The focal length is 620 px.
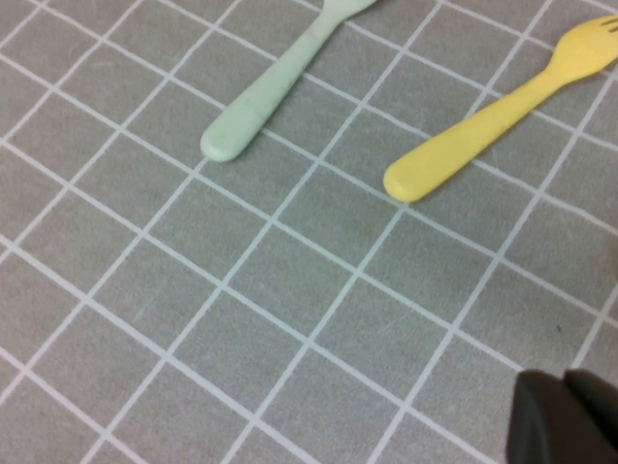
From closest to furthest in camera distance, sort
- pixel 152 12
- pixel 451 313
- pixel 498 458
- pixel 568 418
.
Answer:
pixel 568 418 < pixel 498 458 < pixel 451 313 < pixel 152 12

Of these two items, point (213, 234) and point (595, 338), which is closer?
point (595, 338)

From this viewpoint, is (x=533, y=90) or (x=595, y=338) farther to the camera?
(x=533, y=90)

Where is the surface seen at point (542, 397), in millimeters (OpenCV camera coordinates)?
(38, 27, 102)

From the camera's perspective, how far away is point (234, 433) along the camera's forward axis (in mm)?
249

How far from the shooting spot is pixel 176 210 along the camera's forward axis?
0.293 meters

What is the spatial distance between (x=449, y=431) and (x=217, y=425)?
0.302 ft

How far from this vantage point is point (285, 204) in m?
0.290

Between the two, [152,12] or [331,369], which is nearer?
[331,369]

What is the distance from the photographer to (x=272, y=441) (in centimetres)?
24.6

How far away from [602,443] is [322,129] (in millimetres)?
235

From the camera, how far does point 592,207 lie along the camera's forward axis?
0.279 m

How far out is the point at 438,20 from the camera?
1.080 ft

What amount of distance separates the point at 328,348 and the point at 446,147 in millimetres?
106

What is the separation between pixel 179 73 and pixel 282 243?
0.368ft

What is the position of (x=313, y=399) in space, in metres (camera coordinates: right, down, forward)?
(0.002, 0.068, 0.252)

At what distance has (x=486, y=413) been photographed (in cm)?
24.5

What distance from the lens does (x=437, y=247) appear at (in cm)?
27.6

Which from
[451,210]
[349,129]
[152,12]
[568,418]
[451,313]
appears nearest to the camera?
[568,418]

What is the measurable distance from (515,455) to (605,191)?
0.202m

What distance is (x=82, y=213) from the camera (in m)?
0.296

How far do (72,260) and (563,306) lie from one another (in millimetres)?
215

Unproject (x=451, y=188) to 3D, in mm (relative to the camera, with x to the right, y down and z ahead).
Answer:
(65, -20, 288)
